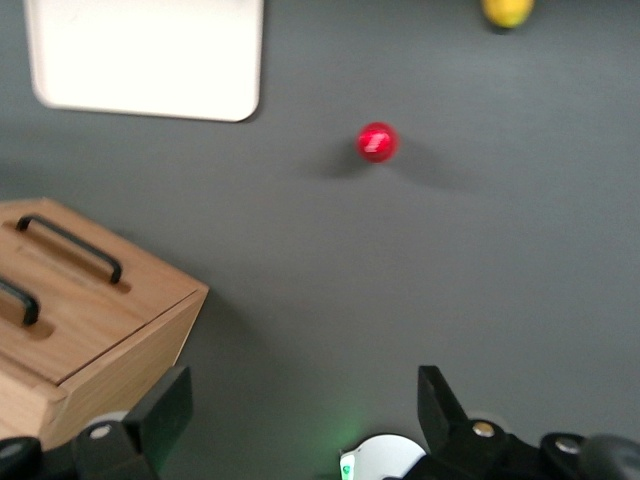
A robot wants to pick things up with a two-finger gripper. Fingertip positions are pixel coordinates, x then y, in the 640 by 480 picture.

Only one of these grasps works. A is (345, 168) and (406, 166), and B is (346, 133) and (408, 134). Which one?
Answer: B

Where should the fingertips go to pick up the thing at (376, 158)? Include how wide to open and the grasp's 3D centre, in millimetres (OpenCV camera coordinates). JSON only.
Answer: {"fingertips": [[352, 138], [402, 147]], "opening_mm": 71, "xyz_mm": [74, -138, 543]}

